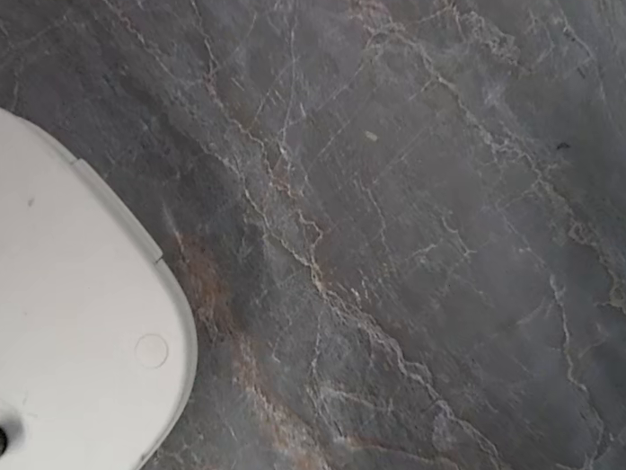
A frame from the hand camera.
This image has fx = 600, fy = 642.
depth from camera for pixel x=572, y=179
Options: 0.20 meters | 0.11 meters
0.20 meters
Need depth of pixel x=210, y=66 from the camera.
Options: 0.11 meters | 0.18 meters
0.18 meters
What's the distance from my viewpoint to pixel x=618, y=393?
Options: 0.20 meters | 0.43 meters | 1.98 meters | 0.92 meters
0.20 meters
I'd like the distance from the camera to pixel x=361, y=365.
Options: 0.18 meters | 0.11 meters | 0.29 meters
0.18 meters
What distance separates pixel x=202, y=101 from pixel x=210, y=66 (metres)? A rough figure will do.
0.01 meters
